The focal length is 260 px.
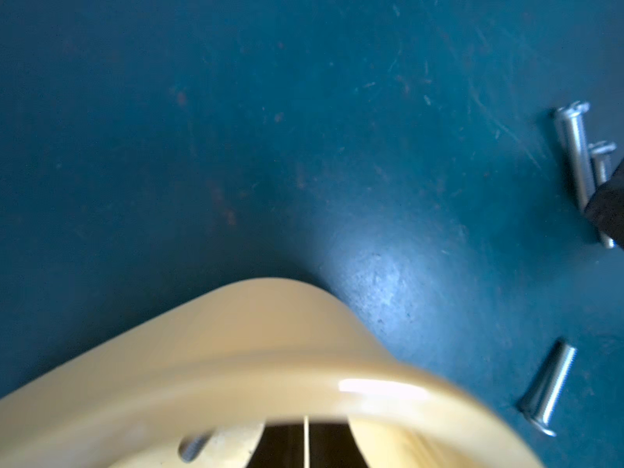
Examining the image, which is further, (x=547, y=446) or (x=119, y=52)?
(x=547, y=446)

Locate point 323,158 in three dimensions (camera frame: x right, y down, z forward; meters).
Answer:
(0.004, -0.023, 0.086)

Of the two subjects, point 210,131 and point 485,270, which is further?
point 485,270

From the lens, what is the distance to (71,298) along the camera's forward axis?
80 millimetres

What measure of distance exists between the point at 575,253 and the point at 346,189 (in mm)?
100

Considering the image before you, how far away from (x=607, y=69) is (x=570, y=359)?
0.359 ft

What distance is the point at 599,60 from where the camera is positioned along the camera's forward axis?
0.308 feet

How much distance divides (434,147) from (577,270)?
82 mm

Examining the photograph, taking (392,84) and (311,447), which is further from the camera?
(392,84)

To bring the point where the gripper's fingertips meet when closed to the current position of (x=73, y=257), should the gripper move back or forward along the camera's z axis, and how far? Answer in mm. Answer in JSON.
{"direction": "back", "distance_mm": 18}

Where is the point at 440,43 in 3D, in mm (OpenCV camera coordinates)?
(42, -59, 85)

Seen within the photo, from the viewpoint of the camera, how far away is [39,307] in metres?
0.079

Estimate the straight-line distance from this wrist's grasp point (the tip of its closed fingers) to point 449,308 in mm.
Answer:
59

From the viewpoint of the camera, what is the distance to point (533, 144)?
0.316ft

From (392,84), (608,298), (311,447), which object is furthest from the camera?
(608,298)

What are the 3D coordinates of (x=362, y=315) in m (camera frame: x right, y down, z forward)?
(0.018, 0.028, 0.097)

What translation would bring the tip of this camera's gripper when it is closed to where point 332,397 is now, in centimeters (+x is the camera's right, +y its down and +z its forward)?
(0.6, -0.8, -2.6)

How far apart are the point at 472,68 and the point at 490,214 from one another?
0.049m

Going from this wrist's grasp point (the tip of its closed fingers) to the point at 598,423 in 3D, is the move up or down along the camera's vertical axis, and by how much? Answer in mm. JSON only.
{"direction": "down", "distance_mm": 37}

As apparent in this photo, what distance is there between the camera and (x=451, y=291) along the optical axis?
10.2 centimetres

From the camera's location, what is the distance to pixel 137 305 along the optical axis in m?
0.084

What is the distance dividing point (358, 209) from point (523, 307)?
0.081 m

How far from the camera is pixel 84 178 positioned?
76 millimetres

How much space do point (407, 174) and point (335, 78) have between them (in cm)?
3.8

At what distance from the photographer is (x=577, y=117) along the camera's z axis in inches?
3.76

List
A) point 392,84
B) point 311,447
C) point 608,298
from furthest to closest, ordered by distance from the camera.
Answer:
point 608,298, point 392,84, point 311,447

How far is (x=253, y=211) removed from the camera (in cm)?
8.5
